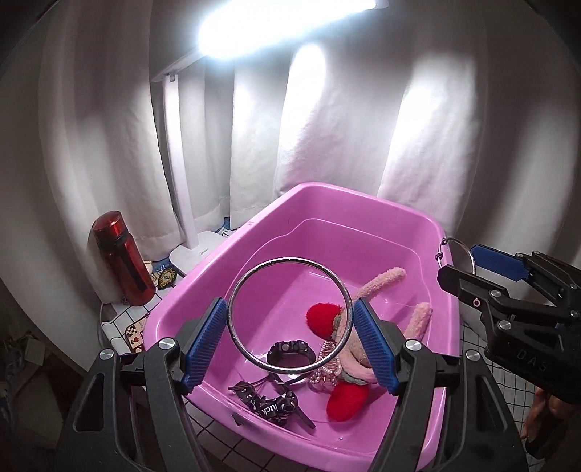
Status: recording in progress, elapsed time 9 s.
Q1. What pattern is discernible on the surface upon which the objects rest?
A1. A grid of dark lines

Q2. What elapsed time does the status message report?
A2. 9 s

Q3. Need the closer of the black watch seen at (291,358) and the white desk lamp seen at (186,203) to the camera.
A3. The black watch

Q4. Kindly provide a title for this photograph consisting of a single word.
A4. Workspace

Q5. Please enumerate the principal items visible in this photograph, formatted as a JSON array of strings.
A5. ["pink plastic tub", "pink and red plush toy", "black objects in the tub", "red bottle with a black lid", "white desk lamp", "pale curtains", "gridded table covering", "black and blue gripper"]

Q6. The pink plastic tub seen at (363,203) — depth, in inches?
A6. 13.8 in

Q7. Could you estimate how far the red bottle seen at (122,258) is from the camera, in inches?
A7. 11.7 in

